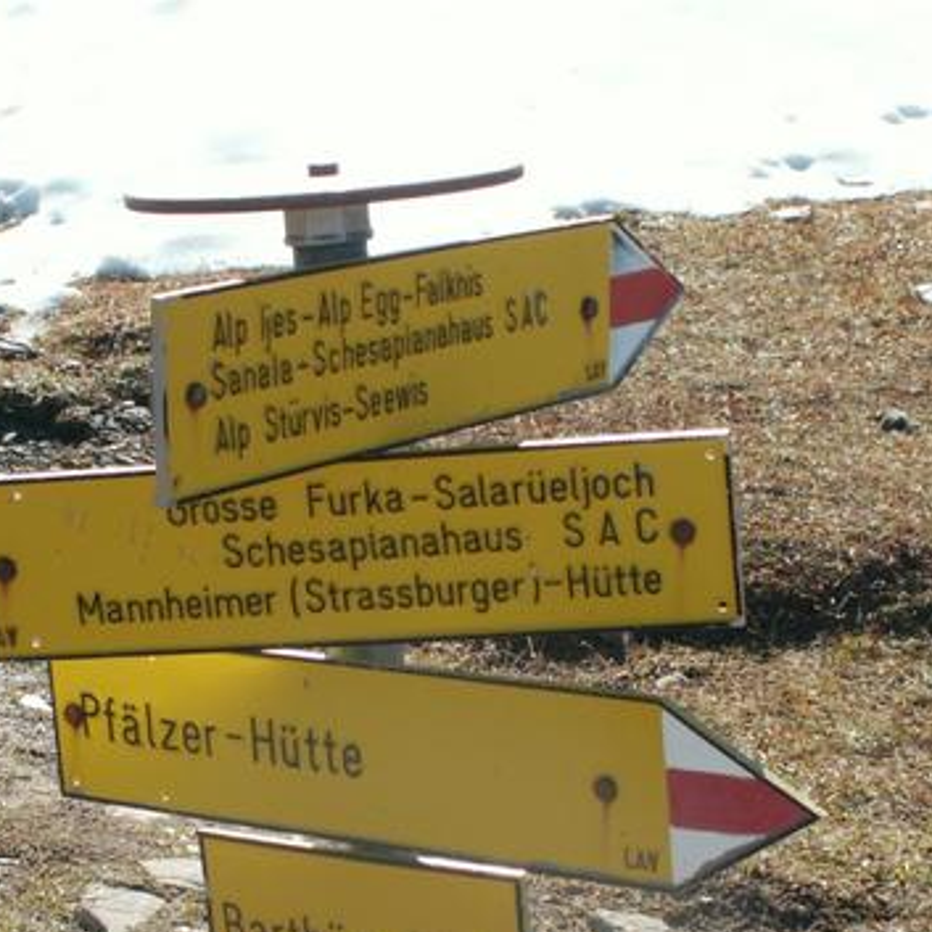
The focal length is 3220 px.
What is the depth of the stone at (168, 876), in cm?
582.5
